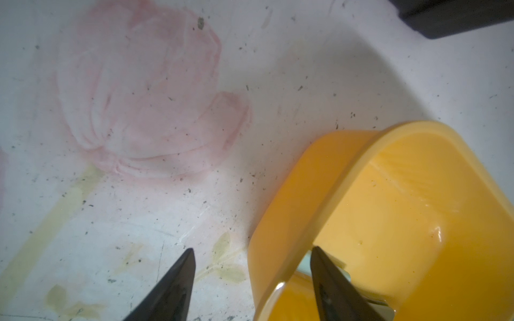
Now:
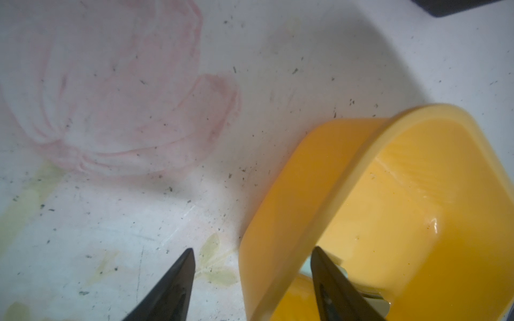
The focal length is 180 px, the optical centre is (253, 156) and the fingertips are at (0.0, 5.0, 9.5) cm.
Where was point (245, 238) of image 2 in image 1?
[253, 238]
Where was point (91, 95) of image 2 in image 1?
[129, 110]
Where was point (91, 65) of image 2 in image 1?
[130, 85]
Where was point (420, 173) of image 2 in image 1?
[419, 181]
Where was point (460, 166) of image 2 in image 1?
[454, 175]
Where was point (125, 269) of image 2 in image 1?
[147, 261]
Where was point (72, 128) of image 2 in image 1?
[112, 137]
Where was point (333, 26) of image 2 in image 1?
[335, 49]
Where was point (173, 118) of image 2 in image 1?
[194, 129]
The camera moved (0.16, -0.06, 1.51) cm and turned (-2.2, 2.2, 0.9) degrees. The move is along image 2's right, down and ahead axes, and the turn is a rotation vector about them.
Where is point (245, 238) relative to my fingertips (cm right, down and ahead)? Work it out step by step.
Same point in image 1: (253, 238)
Lens distortion: small
With the camera's turn undone = (253, 238) rotated by (2.2, -2.2, -0.9) degrees = (247, 230)
Shift in y = 230 - 238 = -8 px, too small to triangulate
Depth ≈ 13.2 cm
Right of the camera ≈ -0.6 cm
Down from the camera ≈ 5.7 cm
From the fingertips = (right, down, depth) - fingertips = (-0.6, 5.7, 13.2) - (0.0, 5.0, 9.5) = (-0.6, 0.7, 3.7) cm
Would closing now pinch that exact spot? no
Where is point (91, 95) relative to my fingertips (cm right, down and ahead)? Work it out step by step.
Same point in image 1: (129, 110)
Lens distortion: small
With the camera's turn undone = (129, 110) rotated by (2.2, -2.2, -0.9) degrees = (116, 103)
Shift in x = 116 - 91 = 25 px
Pixels from centre = 116 - 253 = -137 px
Depth = (focal length * move right - pixels from centre * move ahead) / shift = (180 * 0.16 - (-137) * 1.51) / 25 = (28.8 - (-206.87)) / 25 = 235.67 / 25 = 9.4 cm
Right of the camera ≈ -8.5 cm
Down from the camera ≈ -3.0 cm
From the fingertips = (right, down, depth) - fingertips = (-8.5, -3.0, 9.4) - (0.0, 5.0, 9.5) = (-8.5, -8.0, -0.1) cm
Would closing now pinch that exact spot? no
